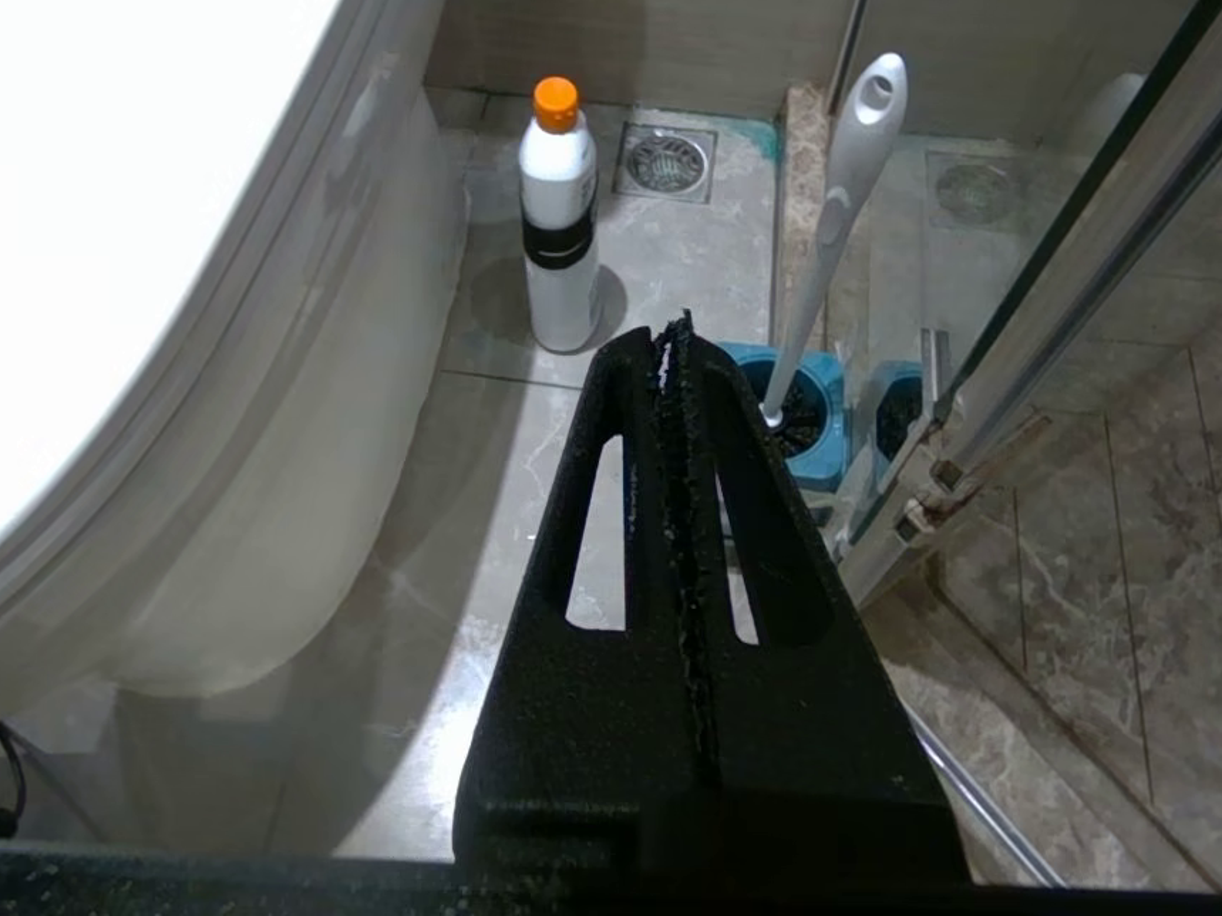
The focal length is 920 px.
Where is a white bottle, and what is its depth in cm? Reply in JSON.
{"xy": [558, 225], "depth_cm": 68.0}
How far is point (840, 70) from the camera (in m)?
0.850
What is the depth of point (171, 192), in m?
0.360
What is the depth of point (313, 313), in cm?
45.8
